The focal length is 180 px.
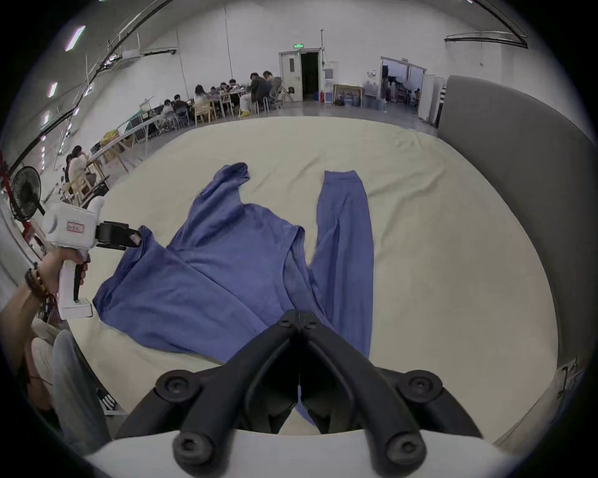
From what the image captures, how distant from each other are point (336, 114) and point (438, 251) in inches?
185.73

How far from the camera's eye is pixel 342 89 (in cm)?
441.6

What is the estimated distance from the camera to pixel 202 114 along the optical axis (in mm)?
3900

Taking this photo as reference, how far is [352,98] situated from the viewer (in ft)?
14.801

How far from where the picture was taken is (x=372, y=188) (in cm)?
38.9

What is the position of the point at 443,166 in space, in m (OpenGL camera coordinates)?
(0.567, 0.286, -0.505)

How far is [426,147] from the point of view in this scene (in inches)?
25.07

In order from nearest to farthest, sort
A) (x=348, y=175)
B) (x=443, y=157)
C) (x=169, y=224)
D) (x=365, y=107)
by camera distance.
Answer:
(x=169, y=224), (x=348, y=175), (x=443, y=157), (x=365, y=107)

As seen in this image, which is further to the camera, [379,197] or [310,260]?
[379,197]

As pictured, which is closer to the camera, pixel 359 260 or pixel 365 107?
pixel 359 260

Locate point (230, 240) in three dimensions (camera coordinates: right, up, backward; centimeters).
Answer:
(-12.2, -0.1, -30.4)

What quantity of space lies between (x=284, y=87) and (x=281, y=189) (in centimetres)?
704.2

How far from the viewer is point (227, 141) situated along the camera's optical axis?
27.84 inches

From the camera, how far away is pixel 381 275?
24.4 centimetres

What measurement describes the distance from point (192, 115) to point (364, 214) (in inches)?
252.00

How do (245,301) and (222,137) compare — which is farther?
(222,137)

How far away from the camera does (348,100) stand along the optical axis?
4.578 metres

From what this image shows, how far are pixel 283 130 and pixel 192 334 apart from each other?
0.871 meters

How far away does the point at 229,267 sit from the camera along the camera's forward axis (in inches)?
10.48

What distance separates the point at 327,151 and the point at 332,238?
39.2 cm

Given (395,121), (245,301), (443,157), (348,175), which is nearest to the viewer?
(245,301)

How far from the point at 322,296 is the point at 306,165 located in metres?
0.372

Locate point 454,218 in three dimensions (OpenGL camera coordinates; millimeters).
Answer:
(375, 51, -316)
